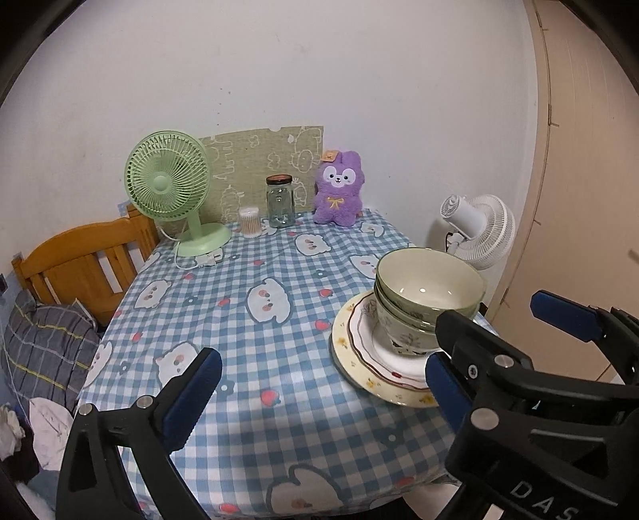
Query: If this photo were mirrored horizontally, which would appear on the left, the mint-green fan or the purple plush toy? Return JSON.
Result: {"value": "the purple plush toy"}
Query: If you packed items into a bag while scanning the picture left to right, would the purple plush toy go in after the mint-green fan? Return JSON.
Result: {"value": "yes"}
